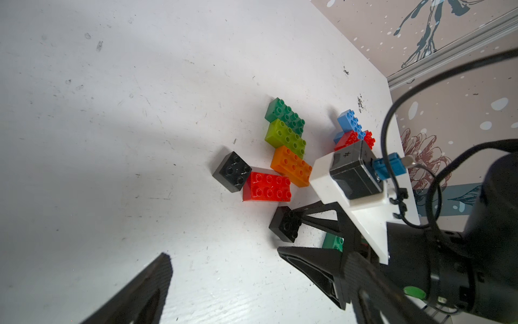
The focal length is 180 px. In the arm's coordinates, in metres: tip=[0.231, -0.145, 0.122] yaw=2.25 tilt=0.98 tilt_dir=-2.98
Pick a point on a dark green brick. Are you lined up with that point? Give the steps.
Dark green brick: pixel (285, 112)
Going straight down, the gripper lands at: (190, 245)
Gap right in the picture ≈ 0.115 m
Gap up in the picture ≈ 0.171 m
Picture right, in the arm's axes = (cos(yaw), sin(yaw)) = (cos(2.25), sin(2.25)) = (-0.628, 0.778)
Picture up, in the arm's axes = (-sin(yaw), cos(yaw)) = (-0.778, -0.628)
Move = gap right * picture right + gap up * picture up = 0.115 * (-0.628, 0.778) + 0.171 * (-0.778, -0.628) = (-0.205, -0.018) m
Goal = tip + move = (0.231, -0.145) + (-0.205, -0.018) = (0.026, -0.163) m
Distance to move = sqrt((-0.205)^2 + (-0.018)^2) = 0.206 m
Lined up (within 0.02 m)? 0.206 >= 0.02, so no
